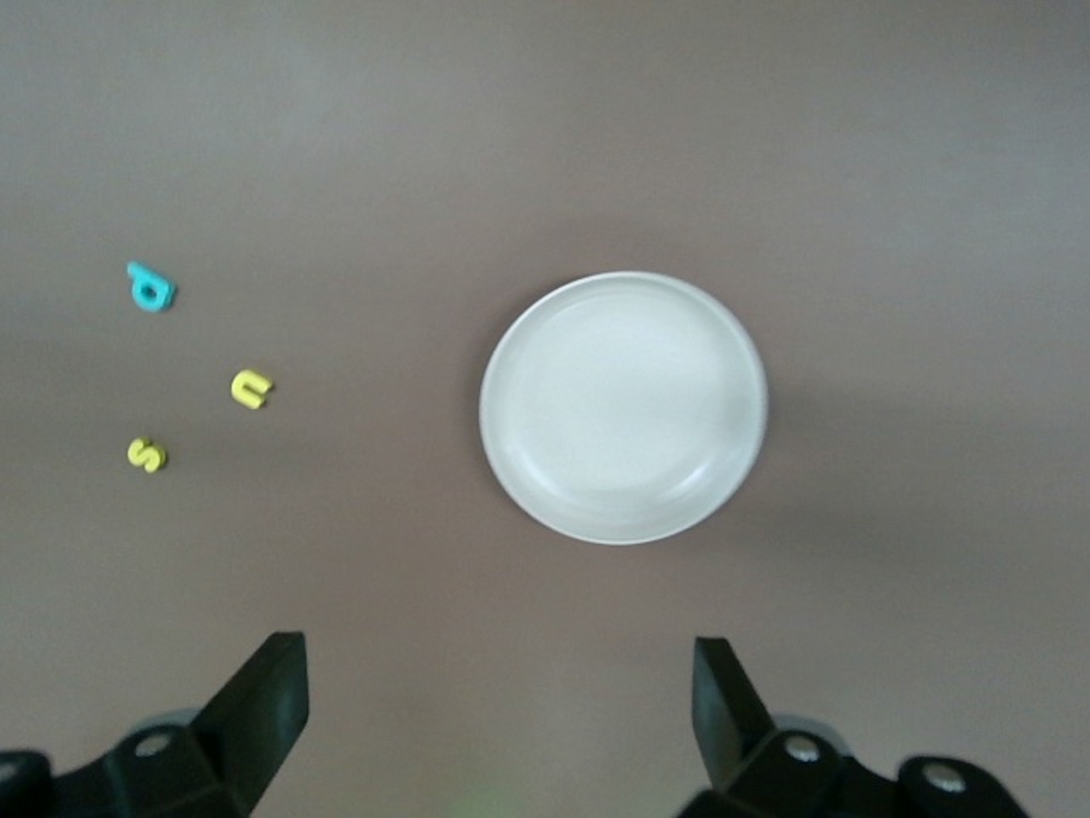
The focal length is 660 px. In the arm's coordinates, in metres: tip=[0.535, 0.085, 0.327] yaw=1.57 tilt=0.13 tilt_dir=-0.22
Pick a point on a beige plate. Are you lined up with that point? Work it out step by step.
Beige plate: pixel (625, 404)
Spot straight below the gripper: (542, 386)
Offset right in the picture ≈ 0.060 m
Offset up in the picture ≈ -0.014 m
Picture right, in the arm's axes = (cos(yaw), sin(yaw)) = (cos(1.57), sin(1.57)) = (0.001, 1.000)
Picture up, in the arm's axes = (-sin(yaw), cos(yaw)) = (-1.000, 0.001)
Move = offset right × picture right + offset up × picture up = 0.060 × (0.001, 1.000) + (-0.014) × (-1.000, 0.001) = (0.014, 0.060) m
New position = tip + move = (0.535, 0.085) + (0.014, 0.060) = (0.549, 0.145) m
Distance to move = √(0.014² + 0.060²) = 0.062 m
Lined up (within 0.02 m)? 0.062 ≥ 0.02, so no
